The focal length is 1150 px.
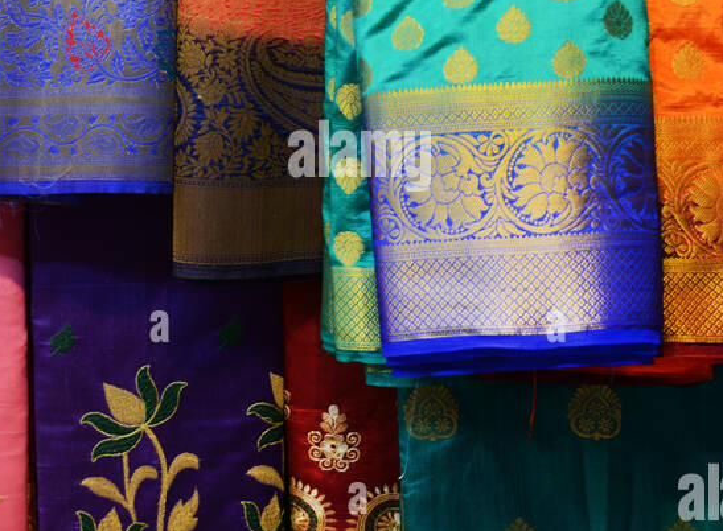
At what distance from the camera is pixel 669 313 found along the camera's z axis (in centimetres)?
125

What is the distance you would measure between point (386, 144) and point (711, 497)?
24.6 inches

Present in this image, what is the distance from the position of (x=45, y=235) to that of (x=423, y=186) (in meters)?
0.55

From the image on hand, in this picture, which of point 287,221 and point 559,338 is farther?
point 287,221

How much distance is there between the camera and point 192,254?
1348 mm

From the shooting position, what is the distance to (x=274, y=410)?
5.02ft

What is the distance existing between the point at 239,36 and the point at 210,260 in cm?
27

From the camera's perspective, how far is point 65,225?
1.50 m

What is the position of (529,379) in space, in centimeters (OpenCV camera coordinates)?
(20, 14, 142)

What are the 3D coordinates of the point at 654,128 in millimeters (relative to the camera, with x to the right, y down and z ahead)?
(319, -149, 1251)

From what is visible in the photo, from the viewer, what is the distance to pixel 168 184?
139 cm

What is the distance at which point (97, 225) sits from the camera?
4.91ft

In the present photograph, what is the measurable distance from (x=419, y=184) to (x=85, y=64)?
1.46 feet

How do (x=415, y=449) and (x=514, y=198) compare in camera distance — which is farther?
(x=415, y=449)

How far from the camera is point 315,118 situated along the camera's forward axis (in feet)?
4.59

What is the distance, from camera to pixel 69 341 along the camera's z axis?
149cm

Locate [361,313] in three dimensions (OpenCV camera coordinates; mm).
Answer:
(0, 53, 1289)

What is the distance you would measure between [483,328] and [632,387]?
338 mm

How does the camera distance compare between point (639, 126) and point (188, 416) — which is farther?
point (188, 416)

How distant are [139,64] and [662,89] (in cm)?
61

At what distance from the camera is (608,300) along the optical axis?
3.92ft
